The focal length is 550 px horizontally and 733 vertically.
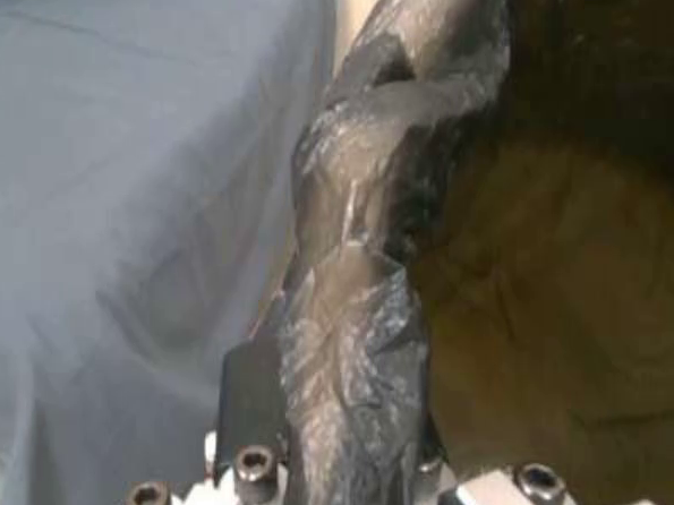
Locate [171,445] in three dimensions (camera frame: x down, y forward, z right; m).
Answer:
(0.118, 0.430, -0.135)

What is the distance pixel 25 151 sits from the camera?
46.8 cm

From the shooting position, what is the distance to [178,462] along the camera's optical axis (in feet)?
1.435

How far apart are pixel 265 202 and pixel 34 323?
1.057 feet

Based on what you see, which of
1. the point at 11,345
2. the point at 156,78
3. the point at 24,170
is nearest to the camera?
the point at 11,345

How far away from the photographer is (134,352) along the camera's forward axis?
40.0 centimetres

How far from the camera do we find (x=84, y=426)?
0.357m

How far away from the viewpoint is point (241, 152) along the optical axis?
1.847 ft

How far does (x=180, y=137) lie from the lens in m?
0.495

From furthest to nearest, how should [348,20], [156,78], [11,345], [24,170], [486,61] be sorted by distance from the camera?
[348,20] > [156,78] > [24,170] > [11,345] > [486,61]

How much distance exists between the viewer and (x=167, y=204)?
0.456 meters

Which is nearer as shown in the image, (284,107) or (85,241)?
(85,241)

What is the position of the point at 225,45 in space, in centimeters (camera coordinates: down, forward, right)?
(-17.2, 62.2, -12.6)

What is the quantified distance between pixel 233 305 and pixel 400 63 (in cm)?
45.5

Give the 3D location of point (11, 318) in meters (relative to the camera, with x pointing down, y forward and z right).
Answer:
(0.032, 0.339, -0.216)

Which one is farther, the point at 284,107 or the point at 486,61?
the point at 284,107

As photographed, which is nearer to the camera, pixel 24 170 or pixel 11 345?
pixel 11 345

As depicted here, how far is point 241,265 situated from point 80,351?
0.240m

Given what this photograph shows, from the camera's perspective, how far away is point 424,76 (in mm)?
134

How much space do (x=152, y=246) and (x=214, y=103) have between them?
6.23 inches

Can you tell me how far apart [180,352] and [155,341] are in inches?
1.46

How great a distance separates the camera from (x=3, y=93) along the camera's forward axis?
0.539 m

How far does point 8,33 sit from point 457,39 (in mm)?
678
